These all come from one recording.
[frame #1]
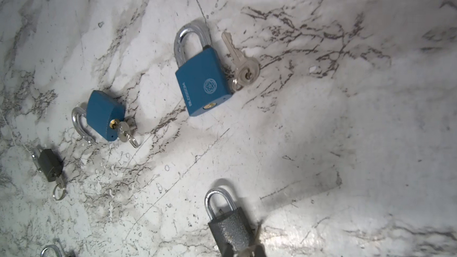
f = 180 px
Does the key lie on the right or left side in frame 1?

Left

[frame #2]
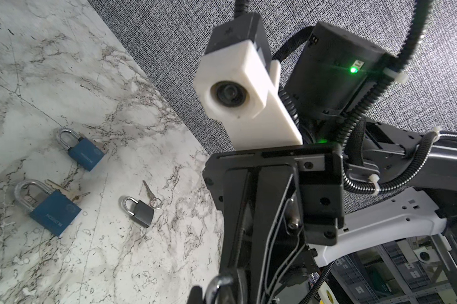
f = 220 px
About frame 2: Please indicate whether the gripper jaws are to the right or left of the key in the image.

Right

